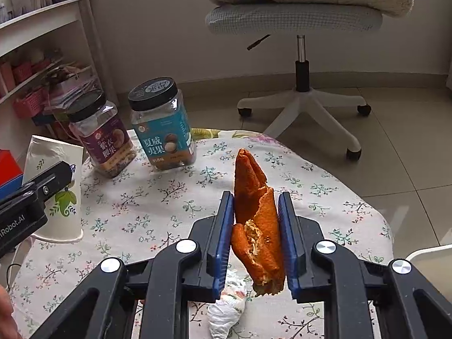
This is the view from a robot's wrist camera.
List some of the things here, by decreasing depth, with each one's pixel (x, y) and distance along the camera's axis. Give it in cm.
- plastic jar: [159, 119]; 40.3 cm
- plastic jar: [94, 120]; 40.2 cm
- white paper cup: [63, 209]; 14.6 cm

